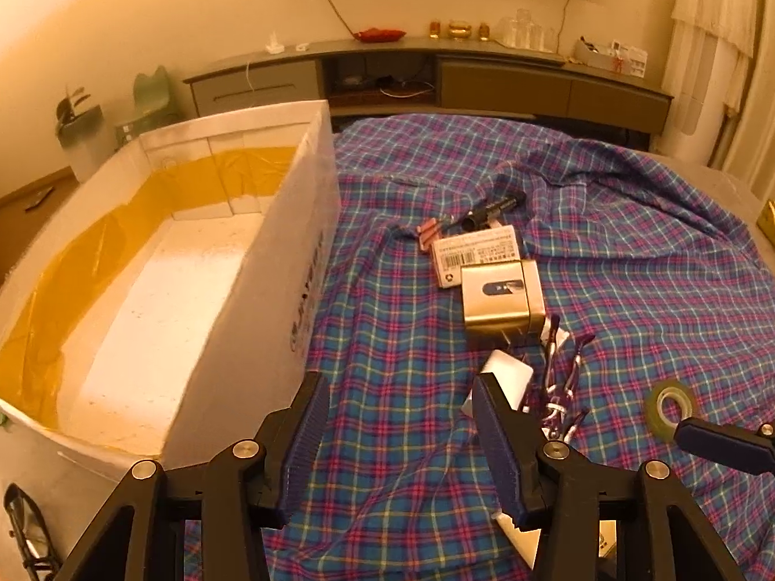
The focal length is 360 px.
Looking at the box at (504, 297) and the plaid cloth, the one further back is the box.
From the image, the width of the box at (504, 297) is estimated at 5.0 centimeters.
